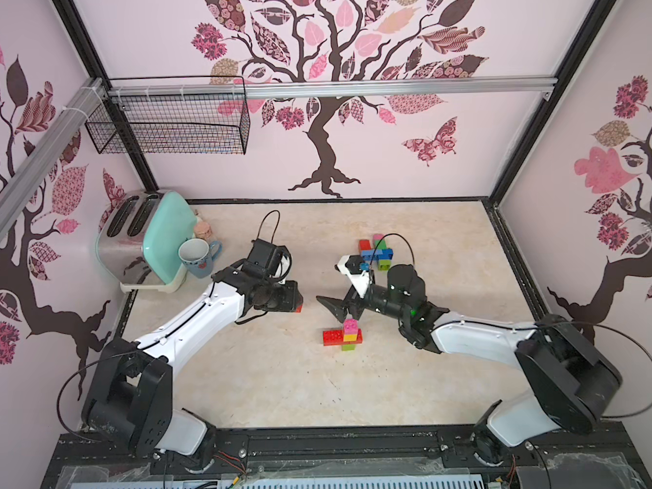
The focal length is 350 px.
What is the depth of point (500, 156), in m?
1.182
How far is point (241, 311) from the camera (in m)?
0.606
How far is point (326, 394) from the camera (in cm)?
83.2
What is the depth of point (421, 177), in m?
1.222
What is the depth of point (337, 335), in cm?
86.3
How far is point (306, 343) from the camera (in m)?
0.915
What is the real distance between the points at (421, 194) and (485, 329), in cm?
76.7
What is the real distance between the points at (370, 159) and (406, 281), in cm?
61.3
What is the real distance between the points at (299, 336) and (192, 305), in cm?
44.2
